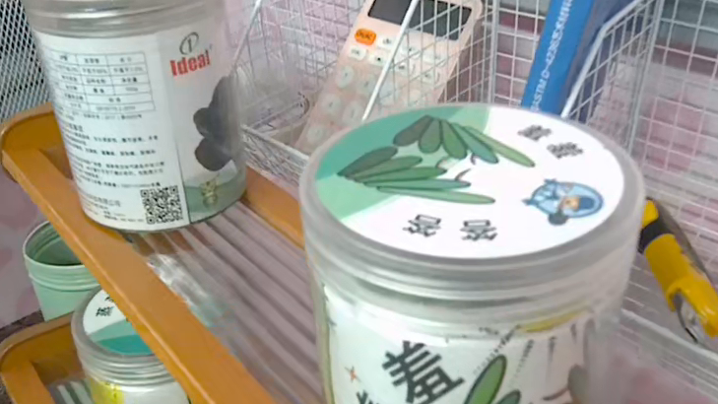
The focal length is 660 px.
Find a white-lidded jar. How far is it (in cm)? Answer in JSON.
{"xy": [470, 211], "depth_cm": 15.1}
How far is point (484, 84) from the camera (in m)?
0.428
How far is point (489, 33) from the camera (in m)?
0.412
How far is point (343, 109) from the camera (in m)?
0.432
